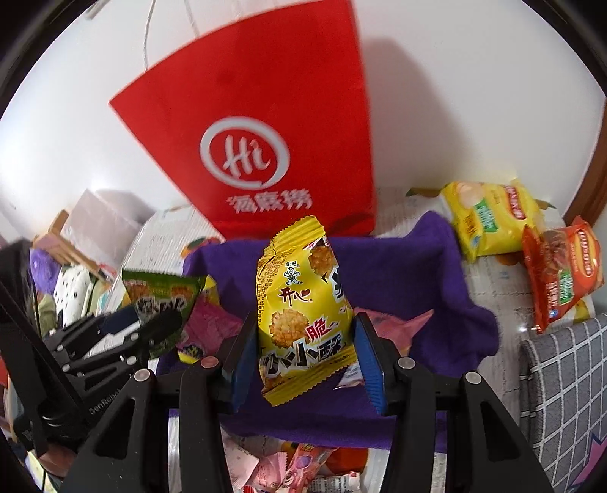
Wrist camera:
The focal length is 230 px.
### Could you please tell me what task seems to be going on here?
The gripper seems to be picking up or moving a snack packet above a purple cloth.

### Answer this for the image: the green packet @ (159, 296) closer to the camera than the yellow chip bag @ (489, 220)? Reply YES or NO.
YES

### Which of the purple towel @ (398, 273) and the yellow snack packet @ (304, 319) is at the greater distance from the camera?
the purple towel

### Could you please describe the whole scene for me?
A black gripper with blue pads is in front of a yellow snack packet, with a purple cloth beneath it. Several other colourful snack packets lie around the cloth on a surface covered with printed paper. A large red paper bag with a white logo stands at the back against a pale wall, and a grey checked fabric item is on the right.

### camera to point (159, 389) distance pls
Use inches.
2.4 inches

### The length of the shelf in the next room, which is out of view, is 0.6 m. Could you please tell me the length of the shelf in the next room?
The shelf in the next room is 0.6 m long.

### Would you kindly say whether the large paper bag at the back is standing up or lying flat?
The large paper bag is standing upright, leaning at a slight tilt.

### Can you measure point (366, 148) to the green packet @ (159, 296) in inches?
8.0 inches

